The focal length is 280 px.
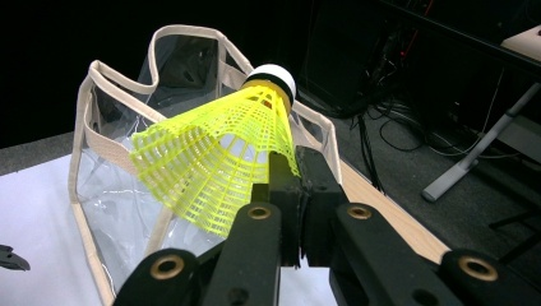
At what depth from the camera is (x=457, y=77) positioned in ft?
4.777

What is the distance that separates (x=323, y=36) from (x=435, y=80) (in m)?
0.698

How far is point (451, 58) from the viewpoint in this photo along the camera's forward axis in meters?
1.465

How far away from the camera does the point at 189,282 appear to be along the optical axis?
5.3 centimetres

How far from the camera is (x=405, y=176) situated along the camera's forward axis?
4.626 ft

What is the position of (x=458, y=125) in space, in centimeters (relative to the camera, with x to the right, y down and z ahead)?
(118.4, -16.9, 172.8)

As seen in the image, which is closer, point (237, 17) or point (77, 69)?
point (77, 69)

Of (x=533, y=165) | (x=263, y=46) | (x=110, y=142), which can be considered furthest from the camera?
(x=533, y=165)

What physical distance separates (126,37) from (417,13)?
0.951m

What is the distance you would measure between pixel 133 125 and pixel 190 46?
124mm

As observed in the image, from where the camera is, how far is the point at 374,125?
168.0cm

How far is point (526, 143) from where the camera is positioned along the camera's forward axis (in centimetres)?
122.5

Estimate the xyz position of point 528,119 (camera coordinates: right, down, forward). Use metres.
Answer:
(1.127, -0.145, 1.199)

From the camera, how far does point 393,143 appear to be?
5.199ft

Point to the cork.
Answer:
[273, 78]

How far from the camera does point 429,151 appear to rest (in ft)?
5.165

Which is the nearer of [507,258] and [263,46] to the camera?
[507,258]

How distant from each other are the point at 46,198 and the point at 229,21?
97.2cm
